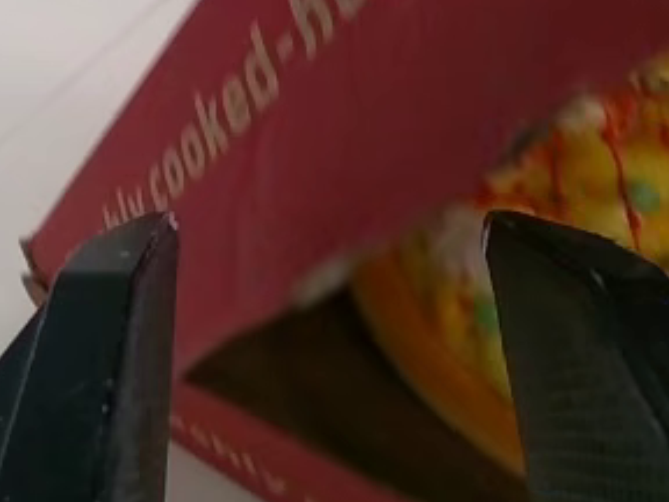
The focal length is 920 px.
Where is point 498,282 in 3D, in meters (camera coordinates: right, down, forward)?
(0.017, 0.003, 0.098)

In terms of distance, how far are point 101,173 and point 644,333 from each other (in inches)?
4.07

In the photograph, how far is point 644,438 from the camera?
6.8 centimetres

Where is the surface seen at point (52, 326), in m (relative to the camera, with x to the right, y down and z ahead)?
(-0.022, 0.006, 0.072)

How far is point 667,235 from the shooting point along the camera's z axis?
22.4cm

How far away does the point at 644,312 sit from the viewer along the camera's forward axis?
76mm

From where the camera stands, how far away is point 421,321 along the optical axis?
21.0 centimetres

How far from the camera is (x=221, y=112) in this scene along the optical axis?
0.401 ft

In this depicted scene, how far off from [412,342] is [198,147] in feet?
0.302

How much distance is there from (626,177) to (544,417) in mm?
162

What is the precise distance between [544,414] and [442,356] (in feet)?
0.380

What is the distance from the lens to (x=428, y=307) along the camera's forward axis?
21.3 centimetres

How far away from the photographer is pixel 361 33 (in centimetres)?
10.2

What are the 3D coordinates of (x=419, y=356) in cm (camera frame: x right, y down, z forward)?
(1.8, 2.2, 20.4)

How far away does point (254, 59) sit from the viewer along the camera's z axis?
114mm

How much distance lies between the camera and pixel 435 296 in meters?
0.215
